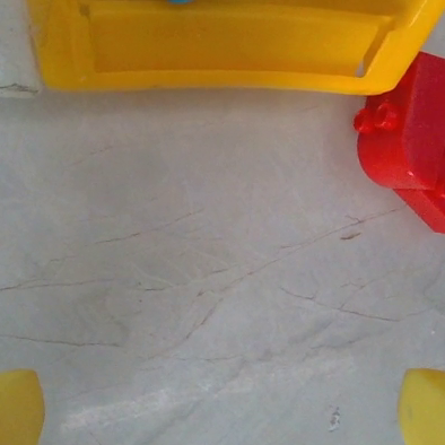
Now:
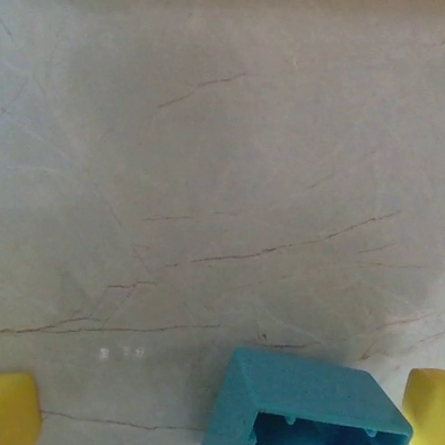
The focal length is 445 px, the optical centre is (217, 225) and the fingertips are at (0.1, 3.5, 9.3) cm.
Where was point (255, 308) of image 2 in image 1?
[132, 268]
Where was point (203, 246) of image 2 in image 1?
[100, 235]
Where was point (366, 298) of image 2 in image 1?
[194, 259]
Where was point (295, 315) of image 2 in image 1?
[156, 271]
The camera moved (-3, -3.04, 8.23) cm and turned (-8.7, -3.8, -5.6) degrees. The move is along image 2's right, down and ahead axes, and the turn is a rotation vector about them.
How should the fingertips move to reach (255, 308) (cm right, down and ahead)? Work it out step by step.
Same point in image 1: (132, 268)
Lens distortion: small
With the camera's turn undone = (132, 268) rotated by (8.7, 3.8, 5.6) degrees = (162, 193)
Shift in y = 193 − 308 = -115 px
Pixels from centre = 193 − 225 = -32 px
Depth = (focal length × move down − pixels from centre × move ahead) / shift = (445 × (-3.04) − (-32) × 8.23) / (-115) = (-1352.8 − (-263.36)) / (-115) = -1089.44 / (-115) = 9.5 cm
Right of the camera = (x − centre x) × depth / focal length = (255 − 217) × 9.5 / 445 = 0.8 cm
Down from the camera = (y − centre y) × depth / focal length = (308 − 225) × 9.5 / 445 = 1.8 cm
Offset = (right, down, depth) − fingertips = (0.8, 1.8, 9.5) − (0.1, 3.5, 9.3) = (0.7, -1.7, 0.2) cm
Between the fingers? maybe
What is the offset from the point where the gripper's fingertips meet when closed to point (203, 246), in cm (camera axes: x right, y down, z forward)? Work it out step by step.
Same point in image 1: (100, 235)
Lens distortion: small
With the camera's turn undone = (100, 235) rotated by (8.7, 3.8, 5.6) degrees = (133, 158)
Shift in y = 158 − 246 = -88 px
Pixels from centre = 158 − 225 = -67 px
Depth = (focal length × move down − pixels from centre × move ahead) / shift = (445 × (-3.04) − (-67) × 8.23) / (-88) = (-1352.8 − (-551.41)) / (-88) = -801.39 / (-88) = 9.1 cm
Right of the camera = (x − centre x) × depth / focal length = (203 − 217) × 9.1 / 445 = -0.3 cm
Down from the camera = (y − centre y) × depth / focal length = (246 − 225) × 9.1 / 445 = 0.4 cm
Offset = (right, down, depth) − fingertips = (-0.3, 0.4, 9.1) − (0.1, 3.5, 9.3) = (-0.4, -3.1, -0.2) cm
Between the fingers? no
